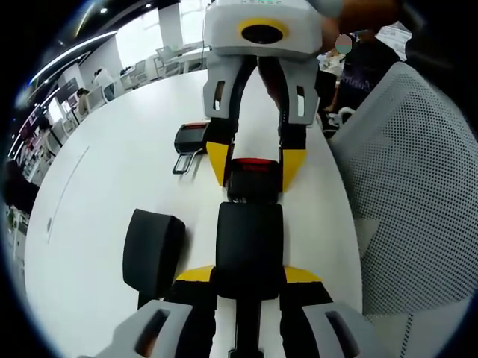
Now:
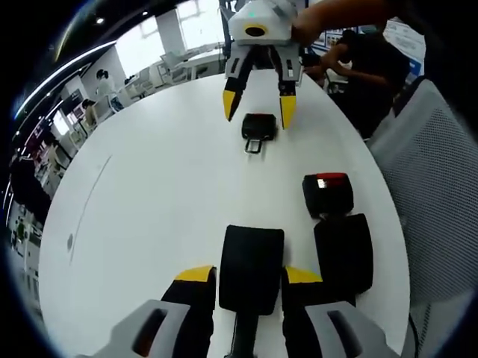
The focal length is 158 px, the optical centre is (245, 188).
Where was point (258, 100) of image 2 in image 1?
hidden
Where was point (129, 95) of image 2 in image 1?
[124, 86]
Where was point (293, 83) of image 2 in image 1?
moved
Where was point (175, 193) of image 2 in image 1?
[125, 177]
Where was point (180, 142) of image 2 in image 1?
[141, 131]
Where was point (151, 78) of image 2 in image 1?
[147, 71]
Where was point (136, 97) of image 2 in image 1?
[130, 88]
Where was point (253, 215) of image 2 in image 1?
[178, 198]
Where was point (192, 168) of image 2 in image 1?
[143, 155]
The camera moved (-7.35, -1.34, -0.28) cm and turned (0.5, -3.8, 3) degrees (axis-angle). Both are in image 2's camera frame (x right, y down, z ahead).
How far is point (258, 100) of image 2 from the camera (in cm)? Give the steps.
Same point in image 1: hidden, so can't triangulate
Estimated depth: about 32.1 cm
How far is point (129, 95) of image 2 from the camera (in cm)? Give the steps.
Same point in image 1: (124, 86)
Lens distortion: too large to triangulate
Estimated depth: about 251.9 cm
